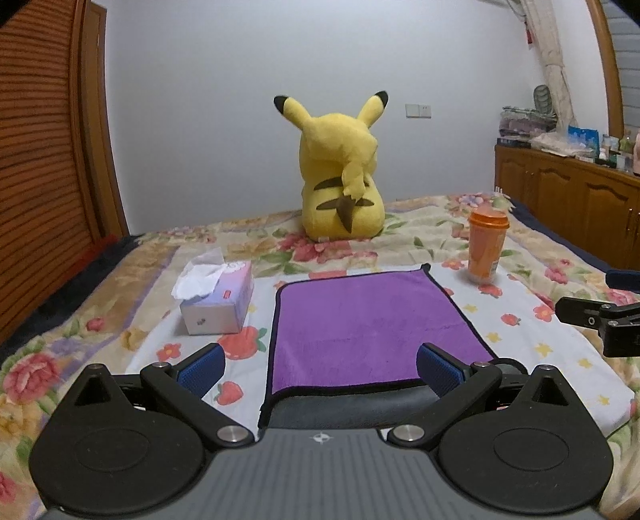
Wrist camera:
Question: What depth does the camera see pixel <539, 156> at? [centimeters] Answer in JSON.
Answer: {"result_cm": 124.6}

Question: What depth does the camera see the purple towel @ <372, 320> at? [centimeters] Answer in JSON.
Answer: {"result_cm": 43.6}

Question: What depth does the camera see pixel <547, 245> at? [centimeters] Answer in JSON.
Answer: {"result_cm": 68.7}

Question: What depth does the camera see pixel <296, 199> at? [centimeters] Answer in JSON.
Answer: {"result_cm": 175.1}

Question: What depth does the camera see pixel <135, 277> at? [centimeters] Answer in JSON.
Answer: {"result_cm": 62.9}

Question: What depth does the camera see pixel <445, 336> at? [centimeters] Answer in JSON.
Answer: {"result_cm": 38.6}

